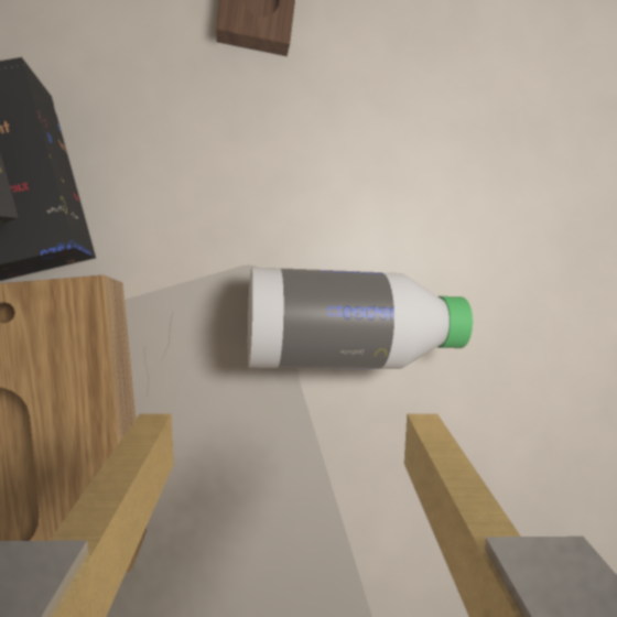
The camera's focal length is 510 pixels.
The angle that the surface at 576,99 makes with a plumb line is 90 deg.
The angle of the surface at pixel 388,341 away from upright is 66 deg.
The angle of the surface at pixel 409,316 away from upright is 86 deg.
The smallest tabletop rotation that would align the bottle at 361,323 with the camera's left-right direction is 1 deg.
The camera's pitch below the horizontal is 81 deg.
